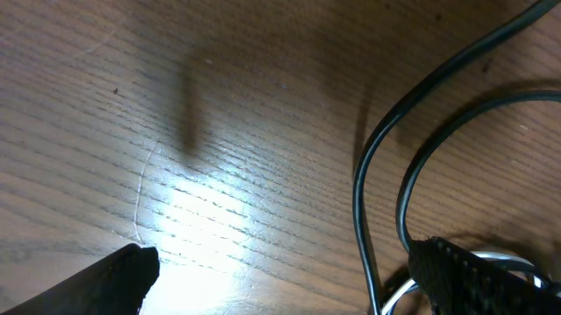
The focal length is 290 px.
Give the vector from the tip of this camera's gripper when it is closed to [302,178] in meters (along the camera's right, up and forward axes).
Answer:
(0.010, 0.024, 0.037)

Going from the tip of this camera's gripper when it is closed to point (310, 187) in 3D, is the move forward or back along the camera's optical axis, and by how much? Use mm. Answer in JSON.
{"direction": "forward", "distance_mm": 39}

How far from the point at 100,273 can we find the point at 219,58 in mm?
82

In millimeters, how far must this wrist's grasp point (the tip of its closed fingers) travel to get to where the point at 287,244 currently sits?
51

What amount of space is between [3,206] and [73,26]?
0.290ft

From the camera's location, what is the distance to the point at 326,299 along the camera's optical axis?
16.2 centimetres

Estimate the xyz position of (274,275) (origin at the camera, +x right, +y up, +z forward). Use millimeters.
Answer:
(-4, -63, 152)

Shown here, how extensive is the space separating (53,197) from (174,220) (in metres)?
0.054

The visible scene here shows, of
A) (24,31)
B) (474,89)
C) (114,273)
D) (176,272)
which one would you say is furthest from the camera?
(176,272)

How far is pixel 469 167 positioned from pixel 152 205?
0.152 meters

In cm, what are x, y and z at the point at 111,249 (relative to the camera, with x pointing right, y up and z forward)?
(-8.4, -4.5, 13.8)

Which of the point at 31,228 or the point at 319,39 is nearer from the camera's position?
the point at 319,39

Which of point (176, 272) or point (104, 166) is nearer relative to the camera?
point (104, 166)

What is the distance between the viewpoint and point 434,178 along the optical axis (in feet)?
0.453

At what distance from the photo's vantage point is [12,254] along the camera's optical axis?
0.444 feet

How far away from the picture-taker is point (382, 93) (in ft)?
0.396

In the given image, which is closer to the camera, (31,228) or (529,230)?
(31,228)

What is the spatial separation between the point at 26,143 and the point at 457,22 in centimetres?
18.2

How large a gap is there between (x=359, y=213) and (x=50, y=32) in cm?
14.8

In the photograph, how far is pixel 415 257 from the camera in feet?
0.314

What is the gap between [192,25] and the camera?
106 mm

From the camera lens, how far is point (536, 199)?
0.484ft

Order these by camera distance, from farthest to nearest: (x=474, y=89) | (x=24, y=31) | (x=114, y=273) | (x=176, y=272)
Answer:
(x=176, y=272) → (x=474, y=89) → (x=24, y=31) → (x=114, y=273)

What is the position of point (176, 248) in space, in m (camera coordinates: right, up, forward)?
(-0.053, -0.045, 0.141)

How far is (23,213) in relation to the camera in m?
0.128

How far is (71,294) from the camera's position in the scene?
0.204 ft

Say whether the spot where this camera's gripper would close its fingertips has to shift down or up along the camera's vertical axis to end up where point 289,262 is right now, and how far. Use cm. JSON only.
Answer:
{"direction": "down", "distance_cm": 2.2}
